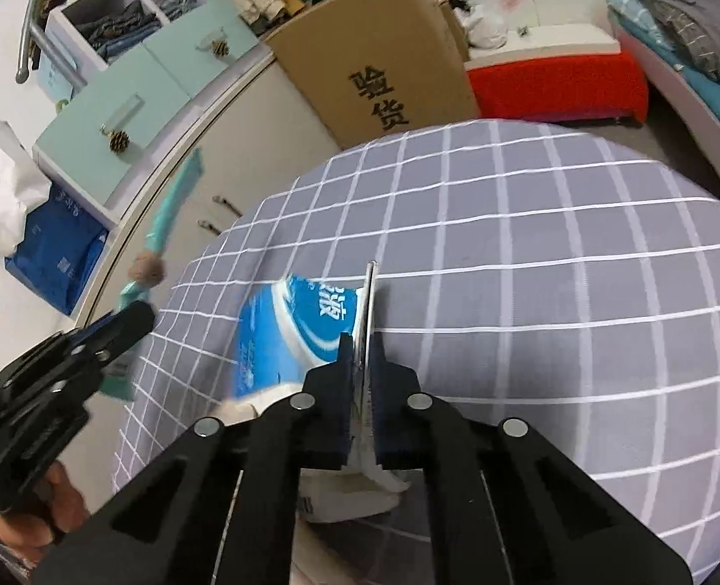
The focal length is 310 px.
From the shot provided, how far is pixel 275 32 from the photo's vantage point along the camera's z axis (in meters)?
0.600

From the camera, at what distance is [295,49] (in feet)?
2.122

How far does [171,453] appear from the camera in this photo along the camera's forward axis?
2.28 inches

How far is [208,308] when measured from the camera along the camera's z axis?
0.269 meters

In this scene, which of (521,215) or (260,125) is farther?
(260,125)

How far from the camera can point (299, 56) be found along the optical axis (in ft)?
2.186

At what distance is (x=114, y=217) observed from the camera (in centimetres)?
49.2

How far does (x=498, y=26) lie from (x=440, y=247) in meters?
1.253

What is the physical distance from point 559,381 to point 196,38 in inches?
39.57

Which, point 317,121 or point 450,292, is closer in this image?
point 450,292

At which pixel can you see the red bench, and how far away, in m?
[554, 86], 0.783 m

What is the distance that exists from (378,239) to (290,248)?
81 mm

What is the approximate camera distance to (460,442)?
6.4cm

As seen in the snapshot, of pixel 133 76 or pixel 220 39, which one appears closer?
pixel 133 76

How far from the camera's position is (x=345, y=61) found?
66.0 centimetres

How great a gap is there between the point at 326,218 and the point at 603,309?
19.9 centimetres

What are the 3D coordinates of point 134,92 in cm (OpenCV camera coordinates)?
(-52.9, -44.6, 45.4)

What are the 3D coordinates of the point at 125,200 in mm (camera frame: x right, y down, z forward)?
(-516, -188, 510)
